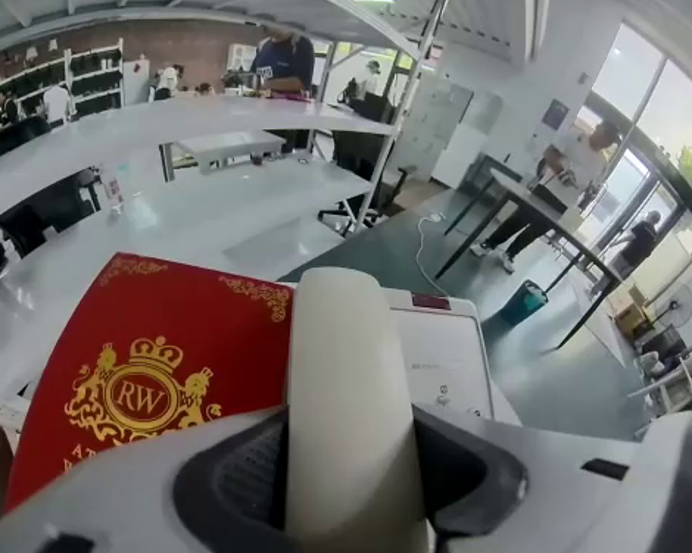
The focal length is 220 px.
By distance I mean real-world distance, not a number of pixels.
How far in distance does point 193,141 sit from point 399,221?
1.63 metres

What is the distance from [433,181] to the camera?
145.63 inches

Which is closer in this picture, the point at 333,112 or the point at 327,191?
the point at 333,112

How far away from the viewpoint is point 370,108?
101.8 centimetres

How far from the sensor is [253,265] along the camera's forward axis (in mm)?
1292

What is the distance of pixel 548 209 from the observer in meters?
1.19

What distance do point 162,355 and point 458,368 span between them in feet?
0.68

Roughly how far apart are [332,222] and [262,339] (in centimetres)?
209.2

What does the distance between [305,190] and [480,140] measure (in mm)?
3538

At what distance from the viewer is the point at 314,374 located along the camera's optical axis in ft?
0.25

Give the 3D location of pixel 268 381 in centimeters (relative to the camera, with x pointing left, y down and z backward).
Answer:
(4.7, 6.2, -12.0)

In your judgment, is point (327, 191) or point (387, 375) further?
point (327, 191)

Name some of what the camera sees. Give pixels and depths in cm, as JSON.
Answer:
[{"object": "cream telephone handset", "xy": [342, 364], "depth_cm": 7.8}]

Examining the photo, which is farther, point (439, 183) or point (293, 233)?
point (439, 183)

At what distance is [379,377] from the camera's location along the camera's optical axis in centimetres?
7.6

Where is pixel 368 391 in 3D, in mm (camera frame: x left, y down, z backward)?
(-8, 40, -71)

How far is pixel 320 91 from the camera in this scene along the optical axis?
1.22 m

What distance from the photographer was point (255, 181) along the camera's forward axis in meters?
1.02
